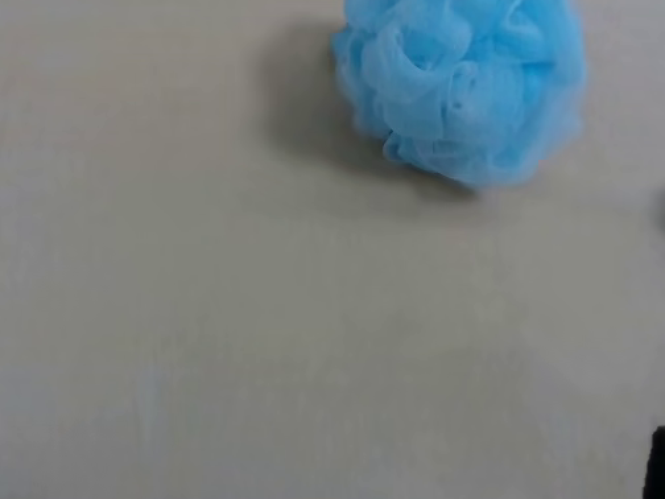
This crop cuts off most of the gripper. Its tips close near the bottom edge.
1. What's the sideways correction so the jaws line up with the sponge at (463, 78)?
In the left-right direction, the sponge at (463, 78) is displaced from the claw by 8.7 centimetres to the right.
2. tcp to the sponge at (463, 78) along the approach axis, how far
Counting only the direction the gripper points, the sponge at (463, 78) is ahead of the jaw tips by 31.2 centimetres.
